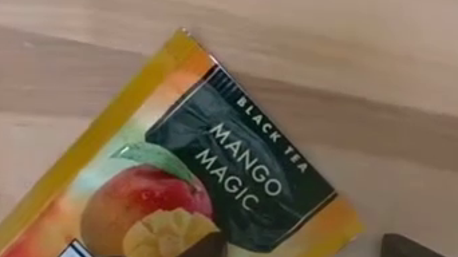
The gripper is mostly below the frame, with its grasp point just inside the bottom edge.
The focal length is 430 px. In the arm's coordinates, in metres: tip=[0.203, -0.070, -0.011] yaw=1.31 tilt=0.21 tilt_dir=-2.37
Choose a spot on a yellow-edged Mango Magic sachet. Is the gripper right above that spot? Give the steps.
Yellow-edged Mango Magic sachet: pixel (170, 220)
Where the gripper would land: (307, 250)
Offset right in the image ≈ -0.033 m
Offset up in the image ≈ 0.009 m
Image right, in the arm's axes = (cos(yaw), sin(yaw)) = (cos(1.31), sin(1.31)) = (0.258, 0.966)
Image up, in the arm's axes = (-sin(yaw), cos(yaw)) = (-0.966, 0.258)
Move = offset right × image right + offset up × image up = -0.033 × (0.258, 0.966) + 0.009 × (-0.966, 0.258) = (-0.017, -0.030) m
Target = tip + move = (0.203, -0.070) + (-0.017, -0.030) = (0.186, -0.100) m
Distance to move = √((-0.017)² + (-0.030)²) = 0.034 m
Lined up (within 0.02 m)? 0.034 ≥ 0.02, so no
